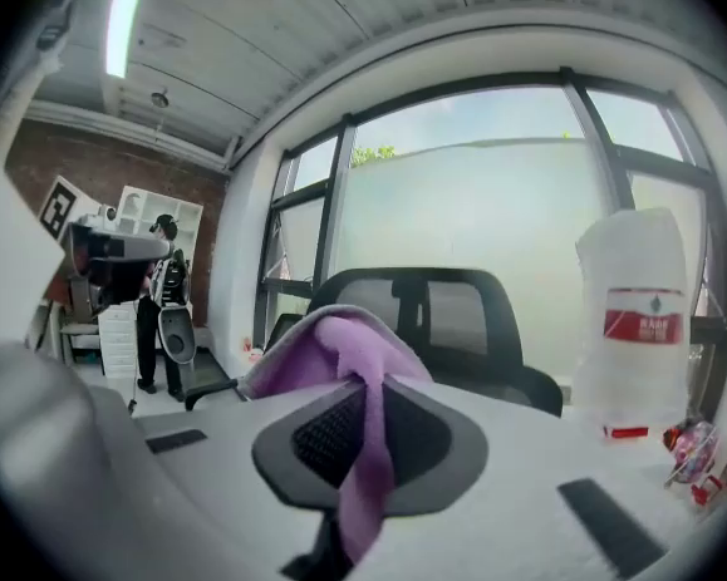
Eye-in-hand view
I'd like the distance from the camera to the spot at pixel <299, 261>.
About 1.71 metres.
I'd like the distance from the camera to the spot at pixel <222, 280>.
About 1.87 metres.
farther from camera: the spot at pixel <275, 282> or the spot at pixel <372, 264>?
The spot at pixel <275, 282>.
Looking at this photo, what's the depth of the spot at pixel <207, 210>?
About 2.14 metres.
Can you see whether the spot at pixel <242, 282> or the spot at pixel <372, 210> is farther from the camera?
The spot at pixel <242, 282>.
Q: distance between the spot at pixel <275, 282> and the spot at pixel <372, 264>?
About 1.02 metres.
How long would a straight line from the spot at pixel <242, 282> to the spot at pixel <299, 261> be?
About 0.64 metres.
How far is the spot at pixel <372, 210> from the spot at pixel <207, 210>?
About 2.52 metres.
